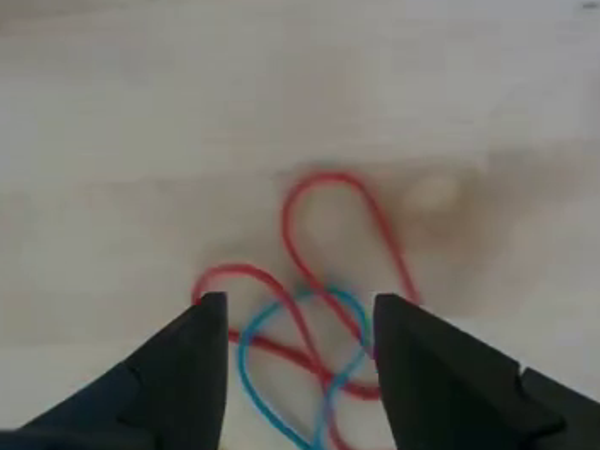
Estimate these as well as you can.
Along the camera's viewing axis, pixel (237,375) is 16.4 cm out.
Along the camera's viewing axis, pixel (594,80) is 14.8 cm out.
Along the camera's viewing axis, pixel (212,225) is 15.4 cm out.
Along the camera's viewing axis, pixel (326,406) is 16.6 cm out.
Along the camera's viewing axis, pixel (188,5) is 14.1 cm out.
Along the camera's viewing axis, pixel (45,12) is 14.0 cm out.
